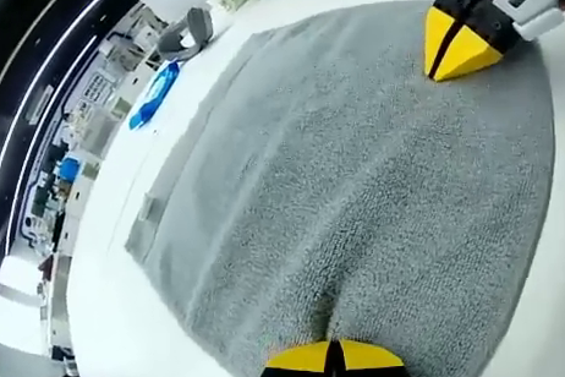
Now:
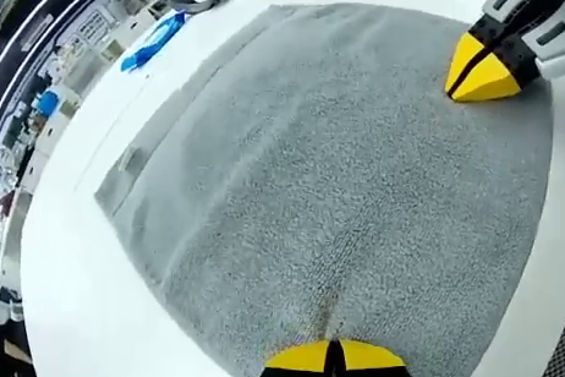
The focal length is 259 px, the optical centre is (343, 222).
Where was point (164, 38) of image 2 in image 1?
[163, 90]
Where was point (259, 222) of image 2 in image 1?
[264, 246]
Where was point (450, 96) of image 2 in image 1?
[431, 77]
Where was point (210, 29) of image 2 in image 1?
[202, 72]
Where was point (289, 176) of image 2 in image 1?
[284, 197]
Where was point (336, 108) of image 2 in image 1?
[320, 120]
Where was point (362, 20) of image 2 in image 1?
[335, 26]
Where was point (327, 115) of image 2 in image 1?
[313, 130]
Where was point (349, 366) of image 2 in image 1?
on the gripper
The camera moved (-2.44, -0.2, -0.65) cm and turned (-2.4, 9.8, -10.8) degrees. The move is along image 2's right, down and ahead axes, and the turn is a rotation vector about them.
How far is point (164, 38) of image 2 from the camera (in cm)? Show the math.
Match in image 1: (163, 90)
Lens distortion: too large to triangulate
Depth ~ 33.9 cm
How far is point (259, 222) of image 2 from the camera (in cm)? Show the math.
Match in image 1: (264, 246)
Lens distortion: small
Corrected for the turn = (264, 246) rotated by (2.4, -9.8, 10.8) degrees = (210, 216)
Disparity in x = 210 - 259 = -49 px
Pixels from centre = 210 - 343 = -133 px
Depth = (focal length * move right - pixels from centre * move ahead) / disparity = (259 * (-2.44) - (-133) * (-0.65)) / (-49) = (-631.96 - 86.45) / (-49) = -718.41 / (-49) = 14.7 cm
